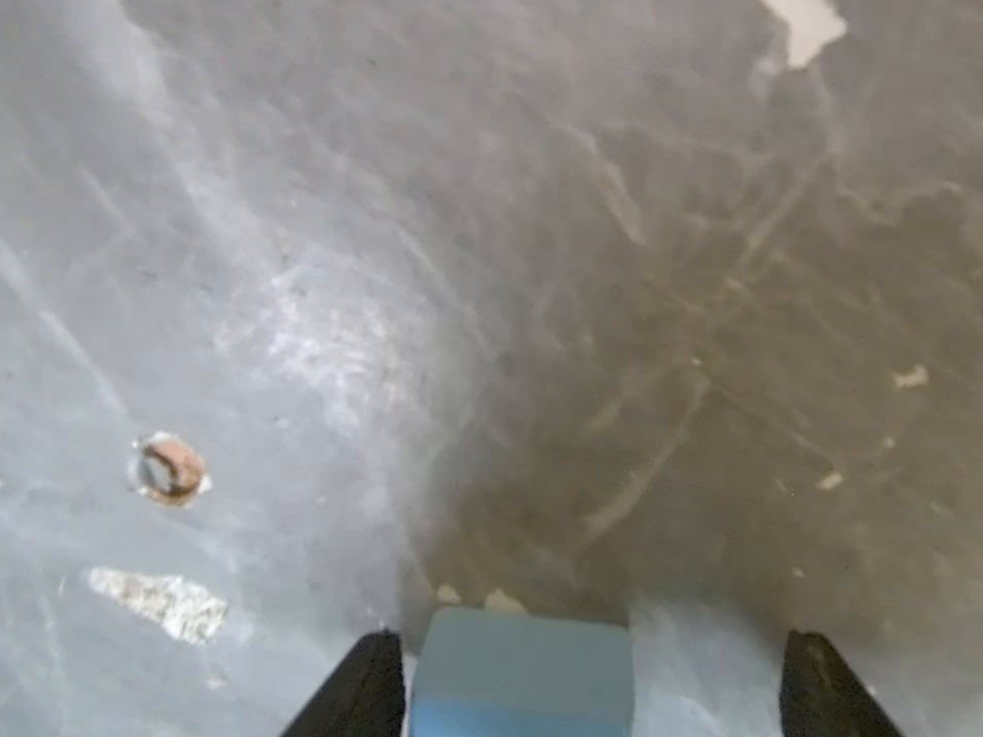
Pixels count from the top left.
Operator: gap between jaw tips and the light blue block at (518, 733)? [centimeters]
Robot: 1.2 cm
